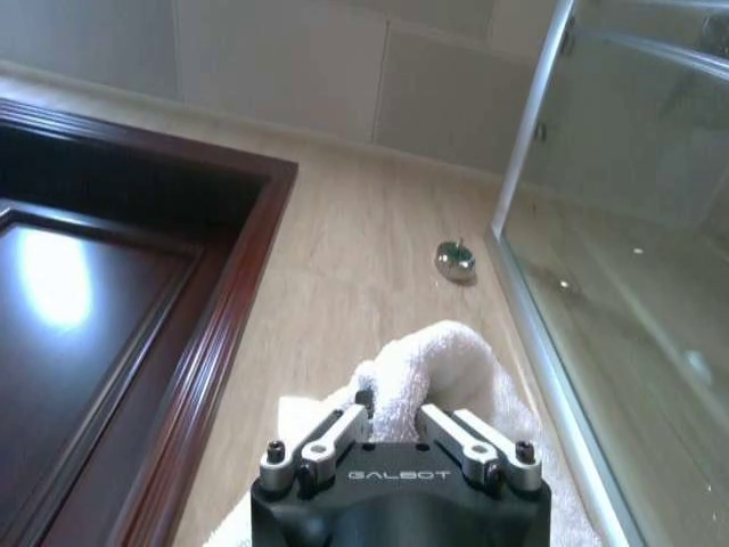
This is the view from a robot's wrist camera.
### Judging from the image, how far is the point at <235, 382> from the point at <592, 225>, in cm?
64.0cm

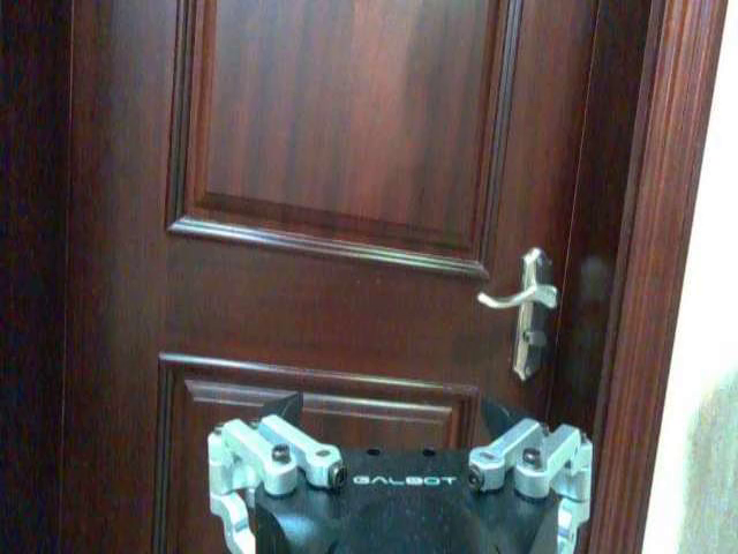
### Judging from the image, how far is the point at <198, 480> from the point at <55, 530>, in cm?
19.0cm

